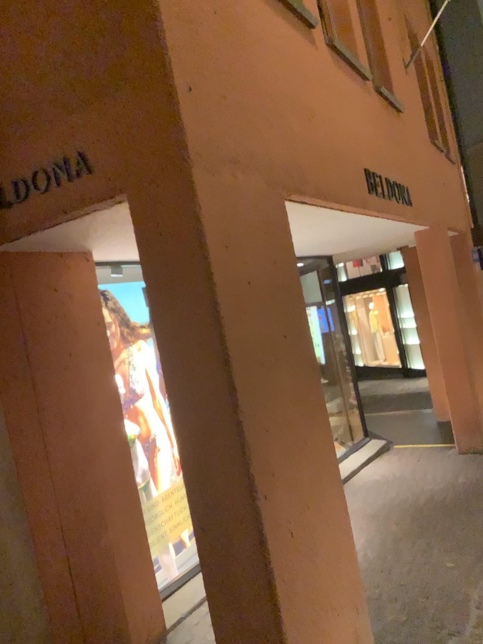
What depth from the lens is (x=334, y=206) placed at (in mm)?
3148

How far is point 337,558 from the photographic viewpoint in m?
2.24

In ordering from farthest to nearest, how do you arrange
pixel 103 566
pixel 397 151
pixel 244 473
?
1. pixel 397 151
2. pixel 103 566
3. pixel 244 473

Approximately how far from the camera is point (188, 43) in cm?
189

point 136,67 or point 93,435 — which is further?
point 93,435

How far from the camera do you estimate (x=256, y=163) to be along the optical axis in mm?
2242

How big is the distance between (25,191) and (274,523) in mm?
1590

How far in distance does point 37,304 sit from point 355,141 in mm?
2320

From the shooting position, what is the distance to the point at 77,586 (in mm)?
2561

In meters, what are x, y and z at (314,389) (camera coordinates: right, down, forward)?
(0.32, 0.32, 2.30)

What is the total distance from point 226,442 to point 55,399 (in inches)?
46.0

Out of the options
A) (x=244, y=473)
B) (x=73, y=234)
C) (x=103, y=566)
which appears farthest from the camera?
(x=103, y=566)

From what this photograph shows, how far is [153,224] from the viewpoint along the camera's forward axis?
184 centimetres

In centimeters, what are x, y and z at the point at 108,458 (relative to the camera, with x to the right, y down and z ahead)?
(-70, 75, 285)

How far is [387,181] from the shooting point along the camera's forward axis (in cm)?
423

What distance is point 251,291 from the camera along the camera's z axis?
2004 millimetres

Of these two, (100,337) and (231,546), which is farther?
(100,337)

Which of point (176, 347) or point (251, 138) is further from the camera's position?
point (251, 138)

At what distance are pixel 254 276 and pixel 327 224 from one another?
2.20m

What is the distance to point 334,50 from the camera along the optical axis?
3.49 metres

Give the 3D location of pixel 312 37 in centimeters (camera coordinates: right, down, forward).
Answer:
(41, -160, 312)

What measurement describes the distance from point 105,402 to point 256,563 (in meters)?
1.39

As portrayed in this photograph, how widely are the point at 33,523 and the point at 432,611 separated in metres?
2.09
